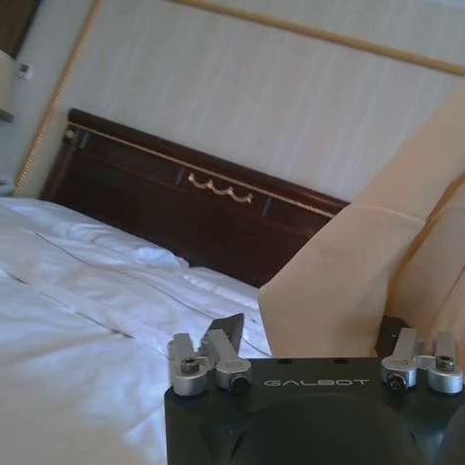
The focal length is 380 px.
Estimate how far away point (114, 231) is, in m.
1.773
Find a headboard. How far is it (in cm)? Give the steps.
Location: (236, 220)
Opposite edges: (175, 253), (208, 155)
Span in the image = √((208 − 175)² + (253 − 155)²) = 103 px
Actual span ≈ 51.4 cm
Depth = focal length × actual span ÷ span in the image = 380 × 51.4 ÷ 103 = 189.6 cm
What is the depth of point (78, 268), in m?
0.899
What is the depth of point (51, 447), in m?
0.378
